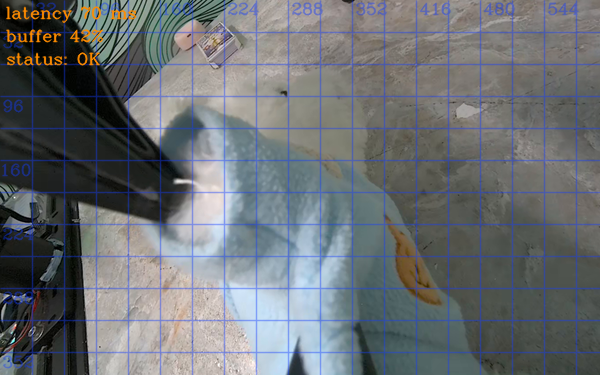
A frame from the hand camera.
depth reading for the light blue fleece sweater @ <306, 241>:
7.6 centimetres
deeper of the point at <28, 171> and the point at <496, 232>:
the point at <496, 232>
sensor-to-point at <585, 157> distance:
18.0 centimetres
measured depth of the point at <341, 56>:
35.0 centimetres
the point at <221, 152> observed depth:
7.4 centimetres
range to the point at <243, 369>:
24.3 centimetres
